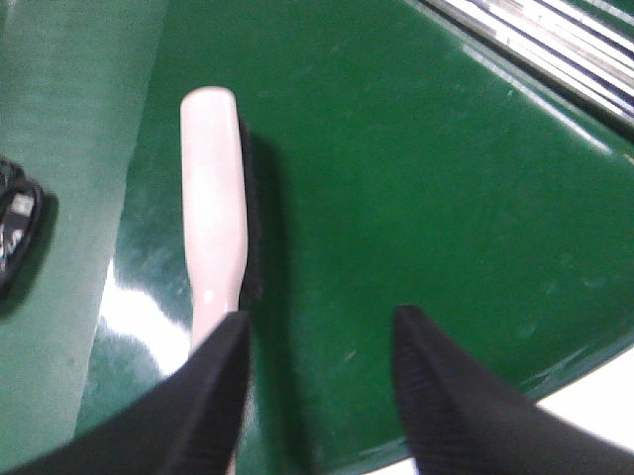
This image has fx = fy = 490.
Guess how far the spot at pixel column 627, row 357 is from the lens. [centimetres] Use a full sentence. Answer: The spot at pixel column 627, row 357 has a depth from the camera of 28.0 cm.
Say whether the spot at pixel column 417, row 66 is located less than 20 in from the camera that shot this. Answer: Yes.
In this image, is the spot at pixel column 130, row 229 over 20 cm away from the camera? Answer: Yes.
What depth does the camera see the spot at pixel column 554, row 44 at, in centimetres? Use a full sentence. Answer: The spot at pixel column 554, row 44 sits 39.6 cm from the camera.
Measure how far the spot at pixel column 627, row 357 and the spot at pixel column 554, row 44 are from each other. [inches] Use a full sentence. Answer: The distance from the spot at pixel column 627, row 357 to the spot at pixel column 554, row 44 is 9.8 in.
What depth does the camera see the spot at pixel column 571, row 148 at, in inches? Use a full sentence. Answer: The range from the camera to the spot at pixel column 571, row 148 is 13.8 in.
